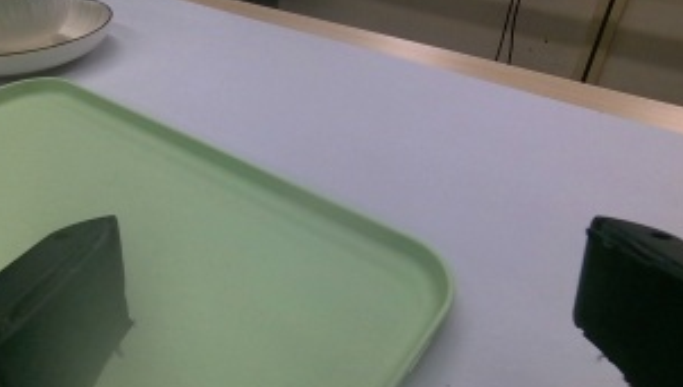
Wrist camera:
Operator: Of the two, point <145, 118> and point <3, 193>, which one is farther back?
Robot: Point <145, 118>.
Operator: Of the two, point <546, 14> and point <304, 157>, which one is farther back?
Robot: Point <546, 14>.
Operator: Of the two, point <159, 121> and point <166, 39>, which one is farther back?
Robot: Point <166, 39>.
